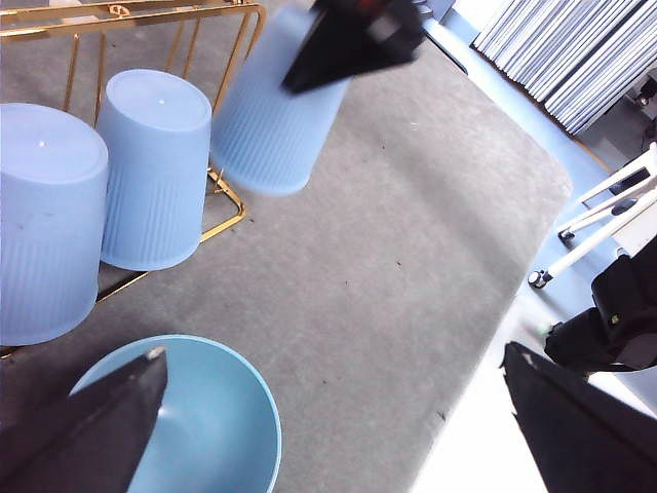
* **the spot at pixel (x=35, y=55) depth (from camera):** 16.6 inches.
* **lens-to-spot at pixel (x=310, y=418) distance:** 14.0 inches.
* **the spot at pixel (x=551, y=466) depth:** 3.9 inches.
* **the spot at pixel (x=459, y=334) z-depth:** 19.1 inches.
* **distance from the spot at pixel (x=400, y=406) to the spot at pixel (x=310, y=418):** 3.4 inches.
